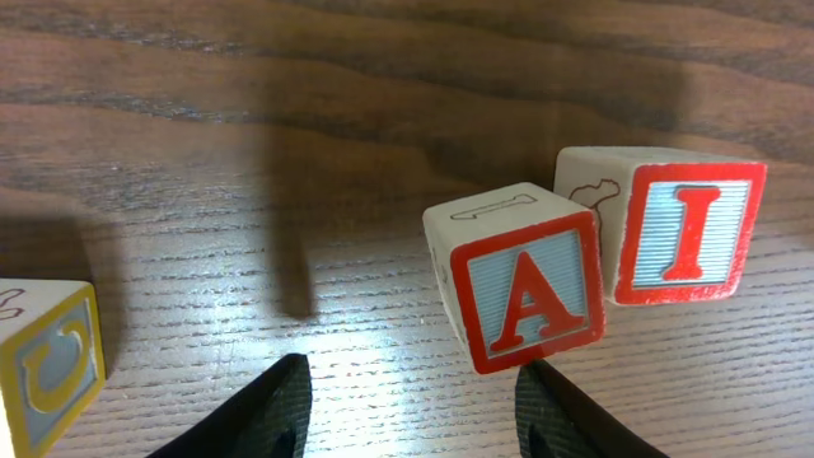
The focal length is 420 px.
Q: In the tool frame, what is the left/right and up/down move toward the block at (513, 242) in millimetres? Answer in JSON. Positive means right and up.
A: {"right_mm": 20, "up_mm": 36}
Q: How far to the left or right of where the gripper is pointing is the cube at (52, 374) in millimetres? Answer in JSON. Use signs: + is right.
A: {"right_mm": -73}
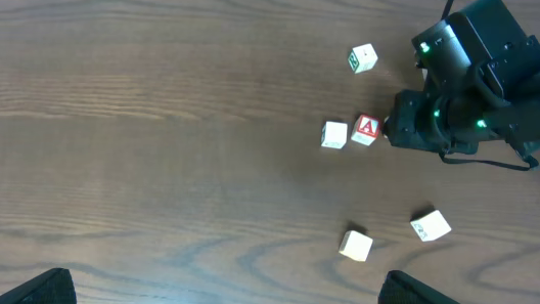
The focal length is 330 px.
Q: How far to the left or right of where the gripper is pointing is the pale block at (367, 124) in millimetres? Answer in JSON. Count right as positive.
A: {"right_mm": 208}
